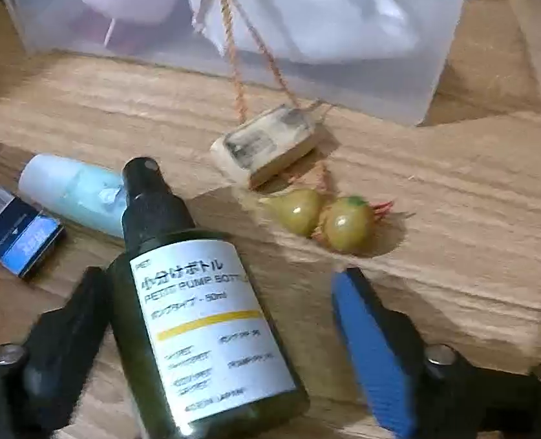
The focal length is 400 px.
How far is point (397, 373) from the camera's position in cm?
7.4

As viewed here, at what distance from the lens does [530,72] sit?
20.2cm

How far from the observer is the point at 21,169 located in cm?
16.2

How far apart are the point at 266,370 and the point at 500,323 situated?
89 millimetres

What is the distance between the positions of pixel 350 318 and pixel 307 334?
1.04 inches

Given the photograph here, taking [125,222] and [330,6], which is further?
[330,6]

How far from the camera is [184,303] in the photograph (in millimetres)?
90

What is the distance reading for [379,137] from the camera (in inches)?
6.70

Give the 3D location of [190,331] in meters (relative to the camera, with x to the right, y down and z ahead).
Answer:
(-0.017, 0.025, 0.086)

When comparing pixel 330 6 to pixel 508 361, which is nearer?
pixel 508 361

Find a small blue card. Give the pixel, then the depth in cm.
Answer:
[15,231], 13.4 cm

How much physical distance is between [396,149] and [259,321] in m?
0.107

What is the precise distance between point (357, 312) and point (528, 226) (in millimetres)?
99

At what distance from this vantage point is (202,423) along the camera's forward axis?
0.075 meters

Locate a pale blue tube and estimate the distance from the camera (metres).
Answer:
[79,192], 0.137 metres

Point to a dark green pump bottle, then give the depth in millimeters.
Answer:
[202, 328], 87 millimeters

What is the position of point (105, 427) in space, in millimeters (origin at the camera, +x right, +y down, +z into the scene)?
(-48, 66, 104)

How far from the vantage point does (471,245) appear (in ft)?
0.456

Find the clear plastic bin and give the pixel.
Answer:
(435, 31)

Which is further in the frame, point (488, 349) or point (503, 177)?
point (503, 177)

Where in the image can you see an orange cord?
(237, 59)

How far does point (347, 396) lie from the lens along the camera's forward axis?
0.365 feet
